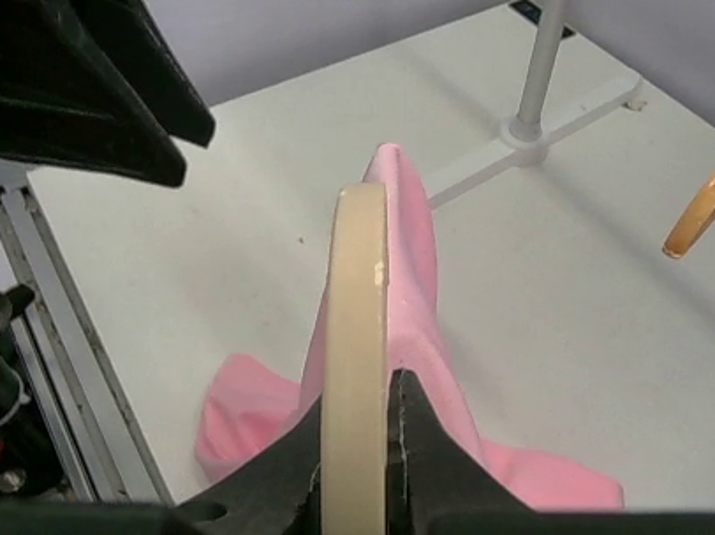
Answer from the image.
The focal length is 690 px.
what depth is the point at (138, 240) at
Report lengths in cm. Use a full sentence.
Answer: The distance from the camera to the point at (138, 240) is 70.7 cm.
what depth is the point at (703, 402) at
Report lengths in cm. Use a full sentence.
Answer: The distance from the camera to the point at (703, 402) is 55.2 cm.
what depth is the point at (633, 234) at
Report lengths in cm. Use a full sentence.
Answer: The distance from the camera to the point at (633, 234) is 67.9 cm.
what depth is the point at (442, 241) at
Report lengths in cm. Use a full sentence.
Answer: The distance from the camera to the point at (442, 241) is 68.7 cm.
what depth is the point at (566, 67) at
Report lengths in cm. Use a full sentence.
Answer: The distance from the camera to the point at (566, 67) is 87.1 cm.
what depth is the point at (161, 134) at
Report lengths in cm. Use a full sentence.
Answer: The distance from the camera to the point at (161, 134) is 29.2 cm.
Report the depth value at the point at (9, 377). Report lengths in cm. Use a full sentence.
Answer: From the viewpoint of this photo, the point at (9, 377) is 55.6 cm away.
